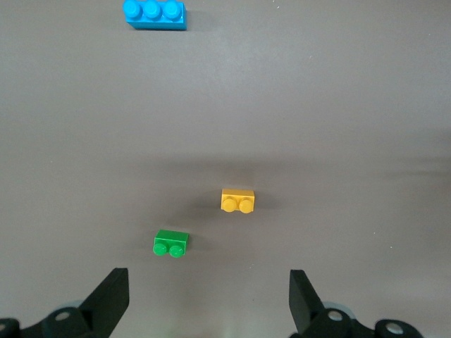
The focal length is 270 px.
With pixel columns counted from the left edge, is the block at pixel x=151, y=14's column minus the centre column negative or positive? negative
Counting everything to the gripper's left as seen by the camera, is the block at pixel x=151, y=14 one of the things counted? yes
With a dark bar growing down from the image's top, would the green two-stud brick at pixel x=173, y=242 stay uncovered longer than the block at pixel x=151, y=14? yes
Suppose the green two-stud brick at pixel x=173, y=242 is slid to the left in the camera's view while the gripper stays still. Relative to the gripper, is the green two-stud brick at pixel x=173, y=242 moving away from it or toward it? away from it
